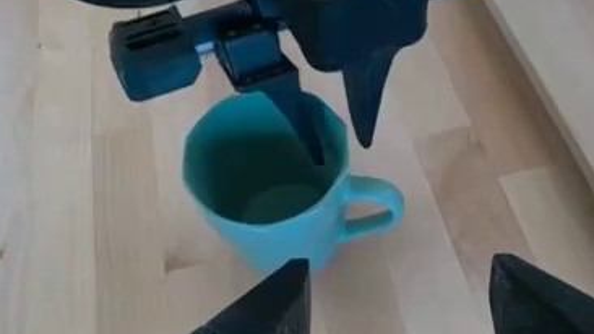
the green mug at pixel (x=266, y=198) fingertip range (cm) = 26
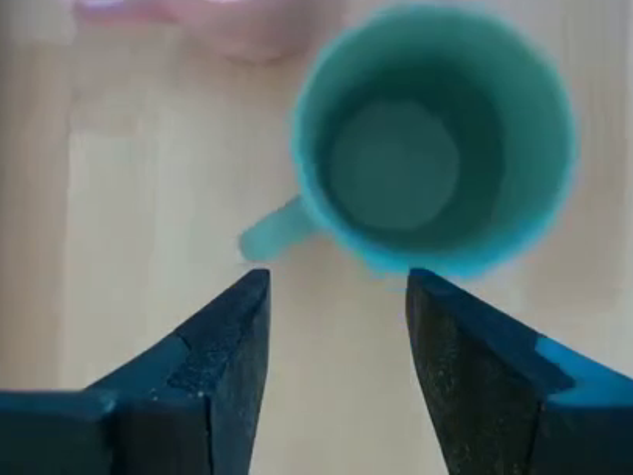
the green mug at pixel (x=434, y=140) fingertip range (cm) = 16
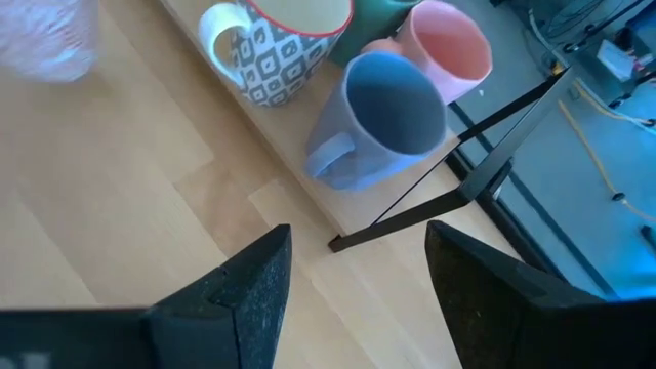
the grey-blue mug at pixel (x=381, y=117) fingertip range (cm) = 20
